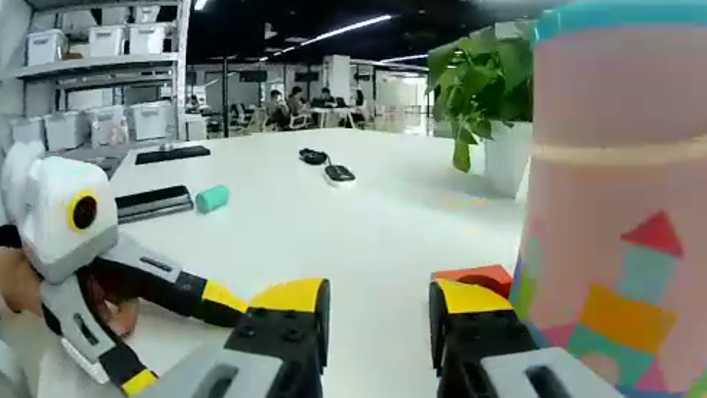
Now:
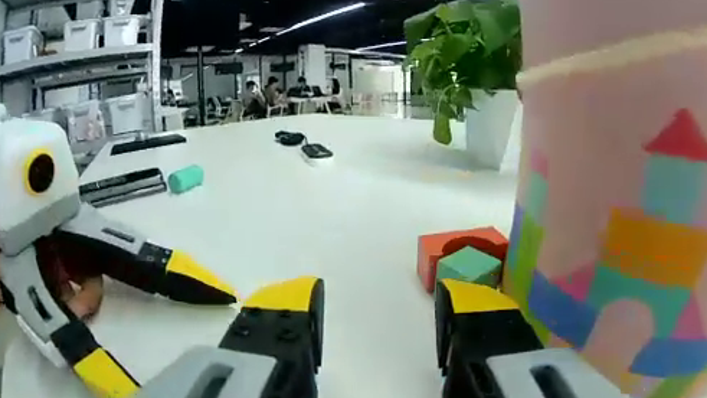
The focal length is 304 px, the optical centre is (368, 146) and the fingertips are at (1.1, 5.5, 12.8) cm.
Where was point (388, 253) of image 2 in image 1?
[403, 284]
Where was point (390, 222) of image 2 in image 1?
[408, 251]
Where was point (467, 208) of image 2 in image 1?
[480, 239]
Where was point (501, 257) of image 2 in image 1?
[505, 295]
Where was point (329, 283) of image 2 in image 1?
[336, 289]
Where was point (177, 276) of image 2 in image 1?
[213, 303]
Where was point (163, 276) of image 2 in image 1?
[199, 303]
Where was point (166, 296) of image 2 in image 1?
[200, 319]
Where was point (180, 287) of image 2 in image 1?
[215, 313]
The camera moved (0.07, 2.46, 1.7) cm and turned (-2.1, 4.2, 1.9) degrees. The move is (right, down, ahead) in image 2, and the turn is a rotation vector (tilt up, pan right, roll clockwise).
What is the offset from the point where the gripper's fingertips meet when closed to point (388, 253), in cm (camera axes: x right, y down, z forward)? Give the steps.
In image 1: (403, 284)
Lens distortion: too large to triangulate
Depth by eye ≈ 23.2 cm
Right of the camera ≈ 1.6 cm
Down from the camera ≈ 8.6 cm
Offset = (right, down, depth) − fingertips = (1.6, 8.6, 23.2) − (1.1, 5.5, 12.8) = (0.5, 3.1, 10.4) cm
Would the fingertips close on that exact spot? no
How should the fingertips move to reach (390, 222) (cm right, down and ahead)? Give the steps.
In image 1: (408, 251)
Lens distortion: too large to triangulate
Depth by eye ≈ 28.9 cm
Right of the camera ≈ 2.2 cm
Down from the camera ≈ 7.5 cm
Offset = (right, down, depth) − fingertips = (2.2, 7.5, 28.9) − (1.1, 5.5, 12.8) = (1.1, 2.0, 16.1) cm
Would the fingertips close on that exact spot? no
